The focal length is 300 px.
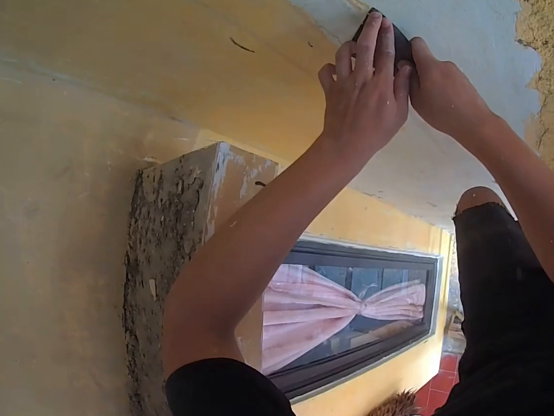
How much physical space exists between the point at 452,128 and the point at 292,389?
97.8cm

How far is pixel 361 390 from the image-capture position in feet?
3.813

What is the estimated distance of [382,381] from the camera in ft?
4.303

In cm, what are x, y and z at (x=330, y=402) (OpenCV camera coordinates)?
(17.0, 76.5, 100.8)

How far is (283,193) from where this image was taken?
0.289 meters

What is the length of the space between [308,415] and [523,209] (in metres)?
1.017

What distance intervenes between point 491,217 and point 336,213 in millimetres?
635

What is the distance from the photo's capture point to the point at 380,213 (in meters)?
1.268

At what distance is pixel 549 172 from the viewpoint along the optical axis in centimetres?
20.7

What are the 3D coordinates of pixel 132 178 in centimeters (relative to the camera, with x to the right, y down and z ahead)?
(-30.6, -6.5, 57.9)

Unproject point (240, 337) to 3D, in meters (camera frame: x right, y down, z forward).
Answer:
(-0.057, 0.172, 0.386)

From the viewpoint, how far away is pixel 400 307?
1.715m

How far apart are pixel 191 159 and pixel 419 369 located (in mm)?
1906

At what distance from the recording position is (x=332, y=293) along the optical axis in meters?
1.246

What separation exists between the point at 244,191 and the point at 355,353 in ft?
3.978

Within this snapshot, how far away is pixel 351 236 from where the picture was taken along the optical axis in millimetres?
1159

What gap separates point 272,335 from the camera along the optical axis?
102.7 cm
